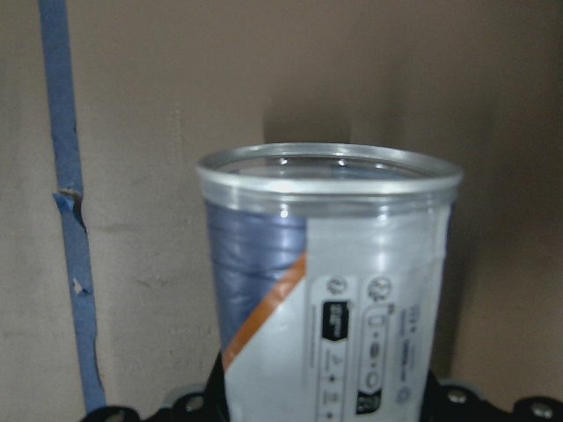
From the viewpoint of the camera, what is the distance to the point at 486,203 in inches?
6.54

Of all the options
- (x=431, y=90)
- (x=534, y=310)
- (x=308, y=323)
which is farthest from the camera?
(x=534, y=310)

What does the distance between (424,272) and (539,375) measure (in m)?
0.115

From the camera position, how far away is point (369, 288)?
10.7cm

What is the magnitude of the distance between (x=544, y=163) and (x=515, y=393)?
108 millimetres

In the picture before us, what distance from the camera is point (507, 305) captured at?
0.582 feet

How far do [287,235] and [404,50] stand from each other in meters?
0.090

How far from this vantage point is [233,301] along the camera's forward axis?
11.6cm

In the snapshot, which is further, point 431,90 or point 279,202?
point 431,90

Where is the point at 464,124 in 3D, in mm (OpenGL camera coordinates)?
(69, 33, -158)

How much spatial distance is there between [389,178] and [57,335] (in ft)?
0.523

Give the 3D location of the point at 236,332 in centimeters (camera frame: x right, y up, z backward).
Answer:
(-1.4, -3.5, -11.4)

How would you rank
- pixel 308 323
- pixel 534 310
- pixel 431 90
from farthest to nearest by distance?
pixel 534 310
pixel 431 90
pixel 308 323

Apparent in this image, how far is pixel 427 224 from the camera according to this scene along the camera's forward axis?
0.126m

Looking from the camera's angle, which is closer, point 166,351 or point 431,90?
point 431,90

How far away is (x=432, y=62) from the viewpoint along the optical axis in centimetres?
15.2

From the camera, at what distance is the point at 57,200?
16.5cm

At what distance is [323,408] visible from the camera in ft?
0.345

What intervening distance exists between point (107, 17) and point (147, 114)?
1.45 inches

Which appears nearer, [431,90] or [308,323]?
[308,323]

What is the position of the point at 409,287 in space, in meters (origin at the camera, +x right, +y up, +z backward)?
(0.034, -0.022, -0.114)

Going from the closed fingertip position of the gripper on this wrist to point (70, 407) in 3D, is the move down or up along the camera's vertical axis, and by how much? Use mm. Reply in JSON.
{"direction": "down", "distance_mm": 34}

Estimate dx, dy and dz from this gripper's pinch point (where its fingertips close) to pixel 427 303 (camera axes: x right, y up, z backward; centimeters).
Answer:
(3.2, 3.1, 3.5)

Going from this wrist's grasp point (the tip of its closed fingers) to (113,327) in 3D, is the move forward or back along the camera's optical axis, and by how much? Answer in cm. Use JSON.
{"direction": "forward", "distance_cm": 2.0}

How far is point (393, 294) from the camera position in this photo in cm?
10.9

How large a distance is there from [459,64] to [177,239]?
130 mm

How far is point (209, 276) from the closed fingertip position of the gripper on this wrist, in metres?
0.055
